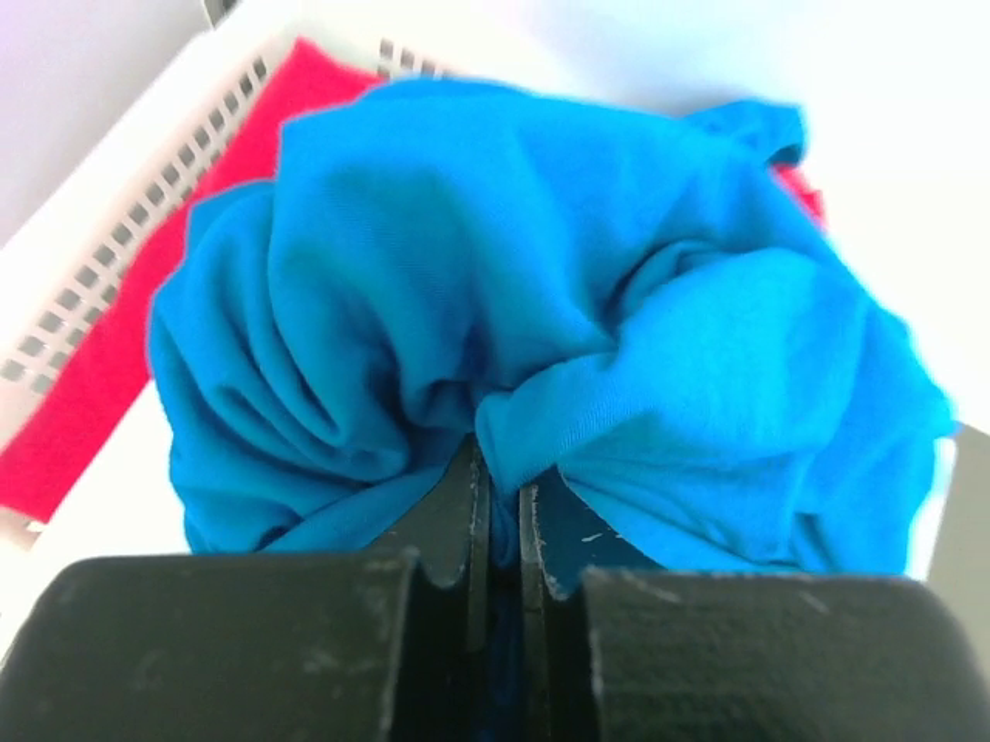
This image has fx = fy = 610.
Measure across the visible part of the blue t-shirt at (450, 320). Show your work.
True size ≈ 19.3 cm
Edges: (152, 310), (908, 337)
Size in pixels = √((908 − 152)² + (337 − 310)²) = 756 px
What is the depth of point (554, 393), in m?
0.12
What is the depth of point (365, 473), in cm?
13.5
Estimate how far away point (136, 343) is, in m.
0.20
